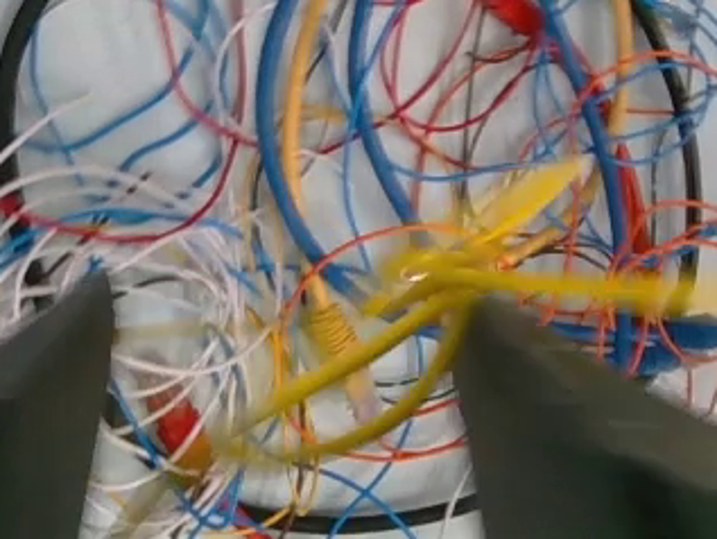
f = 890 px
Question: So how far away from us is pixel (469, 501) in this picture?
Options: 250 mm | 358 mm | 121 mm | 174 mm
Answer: 358 mm

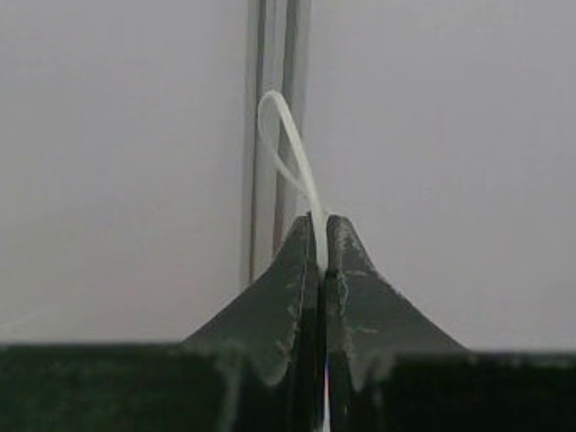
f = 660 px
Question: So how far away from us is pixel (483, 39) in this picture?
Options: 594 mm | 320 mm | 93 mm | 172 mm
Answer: 320 mm

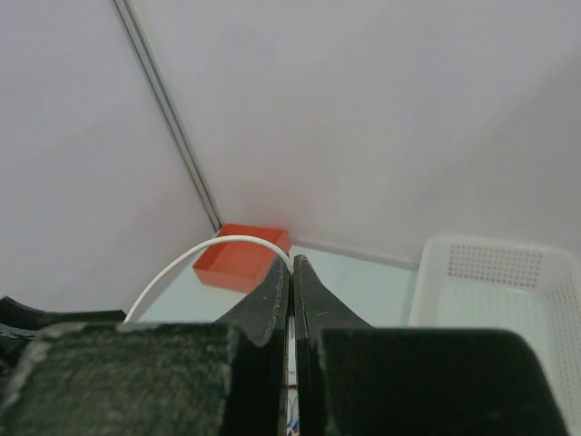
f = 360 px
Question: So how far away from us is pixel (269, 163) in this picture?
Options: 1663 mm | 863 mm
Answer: 863 mm

